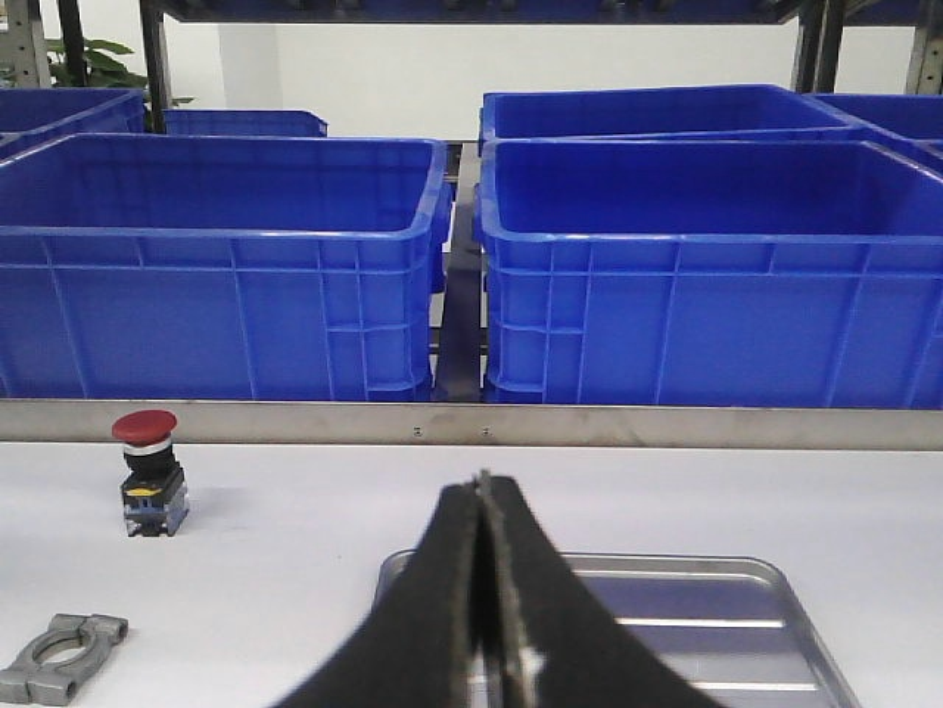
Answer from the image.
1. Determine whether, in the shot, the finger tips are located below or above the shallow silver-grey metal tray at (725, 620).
Above
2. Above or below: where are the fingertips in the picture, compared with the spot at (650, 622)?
Above
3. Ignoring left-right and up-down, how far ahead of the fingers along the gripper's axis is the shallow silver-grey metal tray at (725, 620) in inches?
8.7 inches
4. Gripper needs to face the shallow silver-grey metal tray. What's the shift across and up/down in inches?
Right: 5.3 inches and down: 8.3 inches
